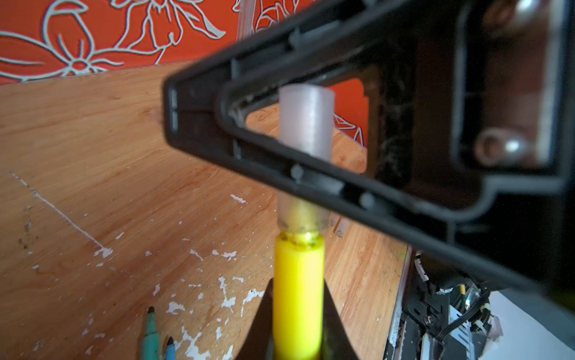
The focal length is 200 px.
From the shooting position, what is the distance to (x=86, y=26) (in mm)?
408

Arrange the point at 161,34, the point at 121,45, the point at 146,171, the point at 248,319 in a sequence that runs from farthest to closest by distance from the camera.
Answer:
the point at 161,34, the point at 121,45, the point at 146,171, the point at 248,319

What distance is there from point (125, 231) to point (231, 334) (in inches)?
7.19

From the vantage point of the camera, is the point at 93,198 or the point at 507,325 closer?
the point at 93,198

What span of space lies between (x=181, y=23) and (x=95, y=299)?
1.992 feet

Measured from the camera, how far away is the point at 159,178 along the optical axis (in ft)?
1.068

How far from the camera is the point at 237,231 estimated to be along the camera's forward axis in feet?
1.019

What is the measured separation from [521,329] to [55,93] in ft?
3.032

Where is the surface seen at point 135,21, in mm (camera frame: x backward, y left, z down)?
(-463, 363, -326)

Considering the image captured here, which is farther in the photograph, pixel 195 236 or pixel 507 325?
pixel 507 325

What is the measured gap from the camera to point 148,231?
0.273 metres

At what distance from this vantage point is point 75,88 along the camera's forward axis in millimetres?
386

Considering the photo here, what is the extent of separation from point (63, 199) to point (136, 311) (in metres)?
0.176

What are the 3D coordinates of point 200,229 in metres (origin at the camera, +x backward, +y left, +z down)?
(-0.296, 0.134, 0.077)

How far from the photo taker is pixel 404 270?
361mm

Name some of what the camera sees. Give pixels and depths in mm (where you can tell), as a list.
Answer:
- clear pen cap (306, 124)
- yellow pen (299, 296): 54 mm

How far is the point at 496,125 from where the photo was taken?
38 mm

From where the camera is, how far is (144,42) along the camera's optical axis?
49.9 cm
